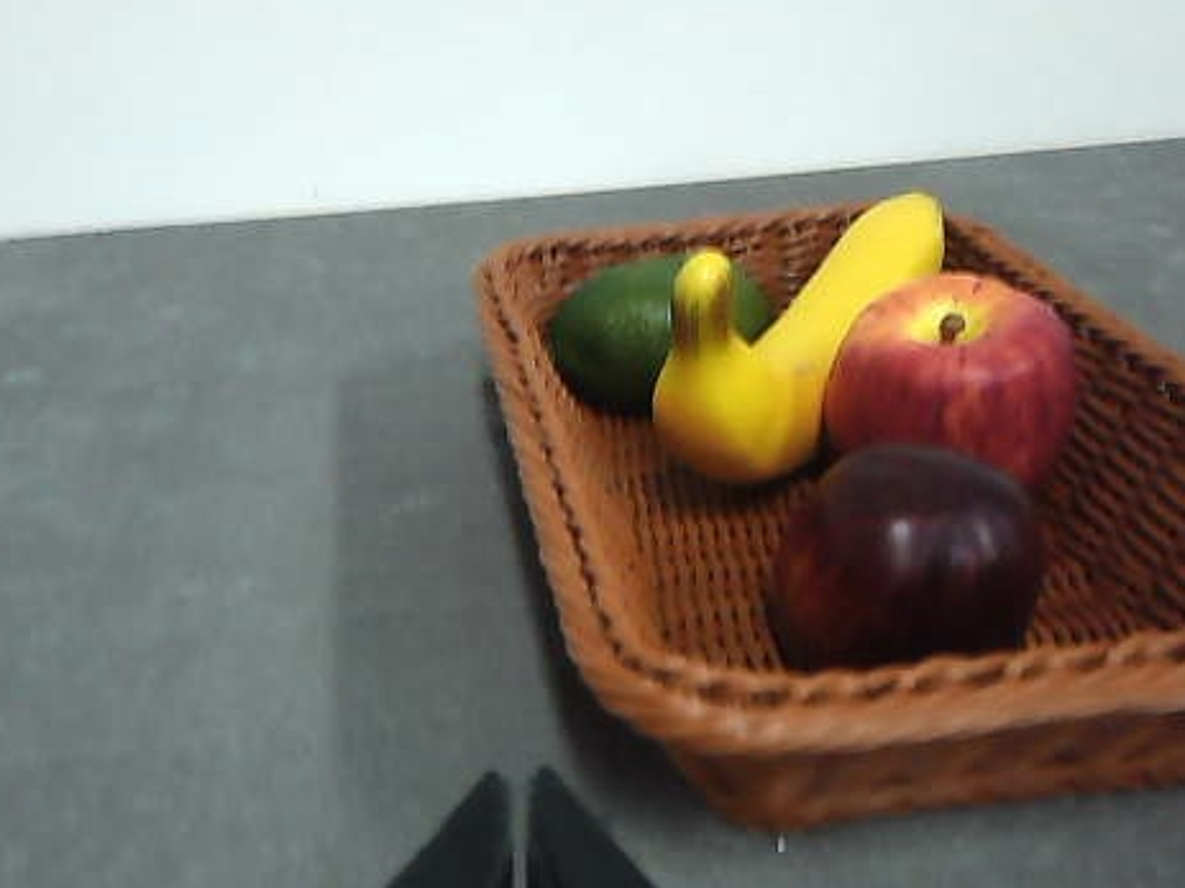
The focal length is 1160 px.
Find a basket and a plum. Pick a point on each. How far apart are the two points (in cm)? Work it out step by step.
Basket: at (669, 679), depth ≈ 22.7 cm
Plum: at (907, 551), depth ≈ 26.6 cm
Difference in the image plane ≈ 6.4 cm
Depth difference = 26.6 − 22.7 = 3.9 cm
Distance = √(difference in the image plane² + depth difference²) = √(6.4² + 3.9²) = 7.5 cm
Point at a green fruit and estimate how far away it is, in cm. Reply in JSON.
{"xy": [618, 328], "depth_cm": 41.5}
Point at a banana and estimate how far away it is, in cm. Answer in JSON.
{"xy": [789, 346], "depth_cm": 37.2}
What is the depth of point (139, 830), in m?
0.287
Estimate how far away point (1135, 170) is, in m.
0.704
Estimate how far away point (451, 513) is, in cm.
40.5
